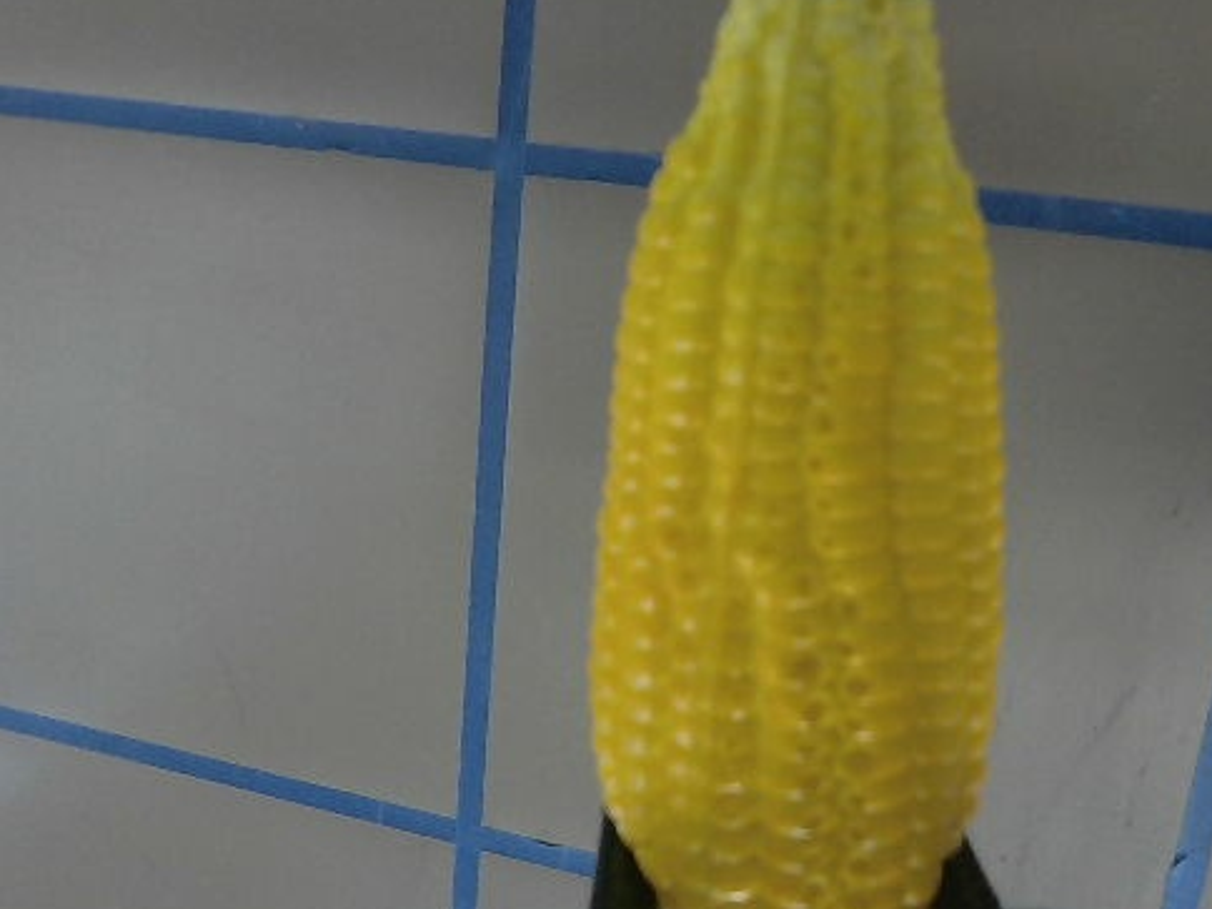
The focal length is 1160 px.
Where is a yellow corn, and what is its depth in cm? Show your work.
Location: (795, 609)
Edge pixels: (612, 453), (1000, 453)
Size in the image = 1000 - 612 = 388 px
Physical size: about 4.0 cm
Depth = focal length * physical size / size in the image = 1160 * 4.0 / 388 = 12.0 cm
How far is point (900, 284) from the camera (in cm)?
11.4
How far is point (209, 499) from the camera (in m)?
0.413
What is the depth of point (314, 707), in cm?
42.1
